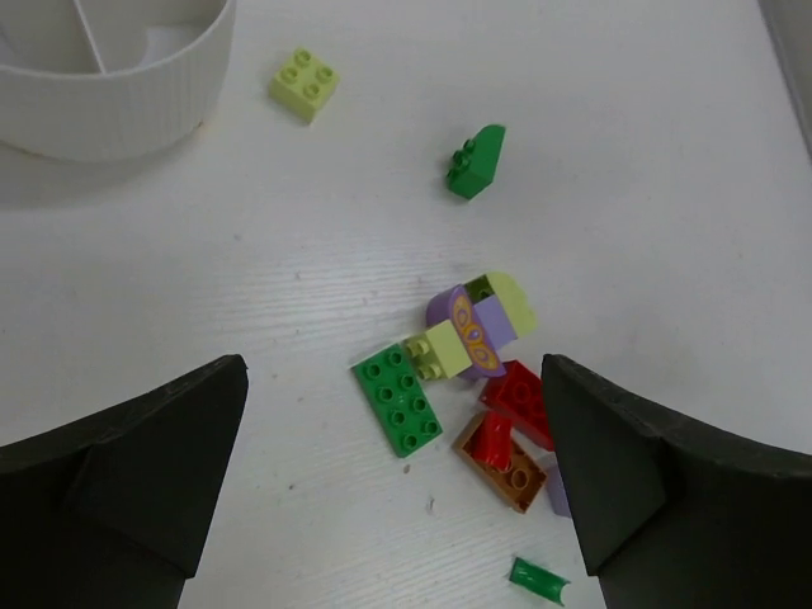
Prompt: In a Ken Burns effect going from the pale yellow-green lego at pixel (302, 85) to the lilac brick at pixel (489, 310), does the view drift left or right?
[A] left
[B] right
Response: B

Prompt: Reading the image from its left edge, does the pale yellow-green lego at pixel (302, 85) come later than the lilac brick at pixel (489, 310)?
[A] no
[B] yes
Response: A

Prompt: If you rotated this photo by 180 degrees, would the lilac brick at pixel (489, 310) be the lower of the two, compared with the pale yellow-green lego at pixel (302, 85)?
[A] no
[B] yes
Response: A

